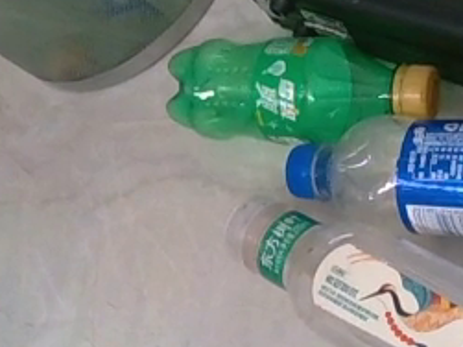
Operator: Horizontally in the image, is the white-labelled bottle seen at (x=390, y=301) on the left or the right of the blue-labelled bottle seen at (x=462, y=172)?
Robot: left
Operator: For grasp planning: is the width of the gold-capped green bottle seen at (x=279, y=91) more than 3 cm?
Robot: yep
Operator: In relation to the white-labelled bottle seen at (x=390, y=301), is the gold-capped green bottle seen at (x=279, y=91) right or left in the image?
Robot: left
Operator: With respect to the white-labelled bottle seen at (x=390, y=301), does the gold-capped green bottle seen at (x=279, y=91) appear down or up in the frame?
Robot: up
